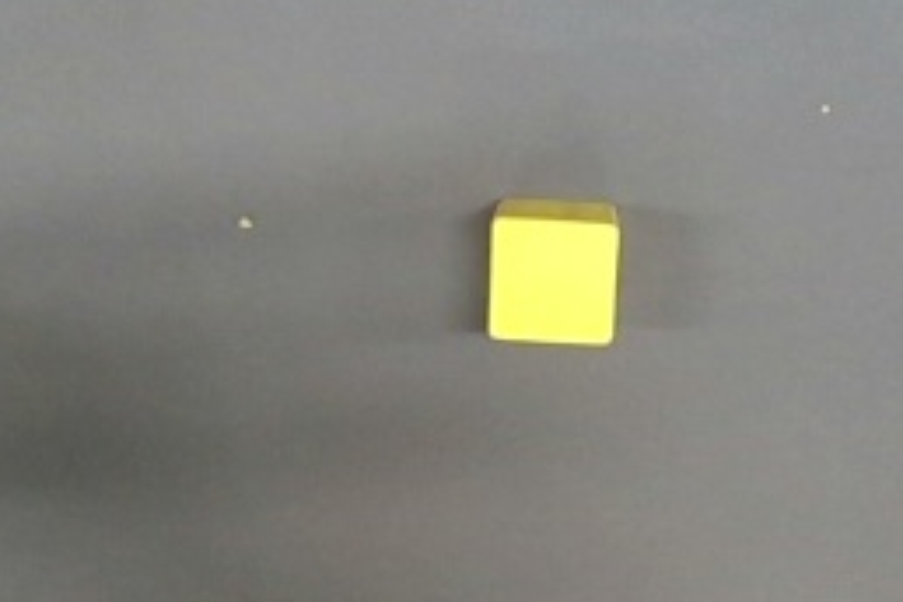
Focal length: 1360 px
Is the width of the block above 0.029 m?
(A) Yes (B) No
A
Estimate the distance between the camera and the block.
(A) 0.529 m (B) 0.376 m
A
